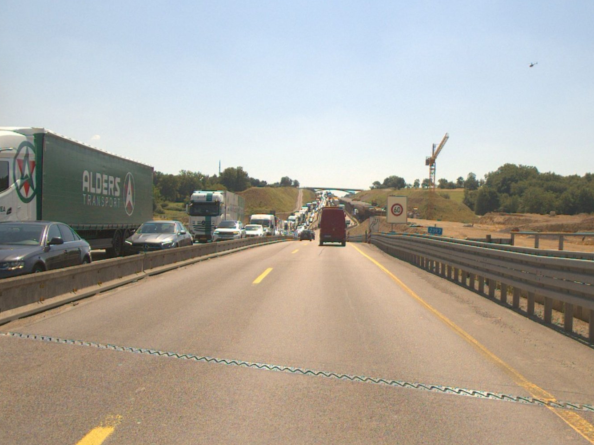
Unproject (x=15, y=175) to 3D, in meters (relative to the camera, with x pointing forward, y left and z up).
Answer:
(19.59, 7.51, 1.20)

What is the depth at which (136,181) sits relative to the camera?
104 ft

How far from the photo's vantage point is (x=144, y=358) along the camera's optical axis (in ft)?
26.1

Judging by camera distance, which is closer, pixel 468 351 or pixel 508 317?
pixel 468 351

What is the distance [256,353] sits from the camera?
332 inches

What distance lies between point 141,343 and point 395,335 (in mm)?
3413

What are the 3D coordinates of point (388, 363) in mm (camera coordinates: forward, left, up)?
(7893, -1018, -1483)

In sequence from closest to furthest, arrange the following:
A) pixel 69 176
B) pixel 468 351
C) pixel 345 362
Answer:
pixel 345 362 < pixel 468 351 < pixel 69 176

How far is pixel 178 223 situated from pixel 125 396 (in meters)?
21.3

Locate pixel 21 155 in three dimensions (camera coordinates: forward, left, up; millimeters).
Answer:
(19880, 7456, 1746)

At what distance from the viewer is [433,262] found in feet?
78.7

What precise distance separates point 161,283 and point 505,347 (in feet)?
33.1

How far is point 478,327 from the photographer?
1072cm

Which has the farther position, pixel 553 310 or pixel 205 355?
pixel 553 310

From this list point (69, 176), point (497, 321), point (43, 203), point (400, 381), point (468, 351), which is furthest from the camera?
point (69, 176)

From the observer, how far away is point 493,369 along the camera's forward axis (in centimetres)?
758

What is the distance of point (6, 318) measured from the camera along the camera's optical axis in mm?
10318

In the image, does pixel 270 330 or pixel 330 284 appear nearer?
pixel 270 330

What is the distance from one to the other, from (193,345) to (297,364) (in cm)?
168

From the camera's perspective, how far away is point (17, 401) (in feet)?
20.0

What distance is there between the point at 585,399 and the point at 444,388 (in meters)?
1.25

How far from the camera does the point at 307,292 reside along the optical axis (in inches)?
619

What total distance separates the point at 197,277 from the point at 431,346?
10.7 m
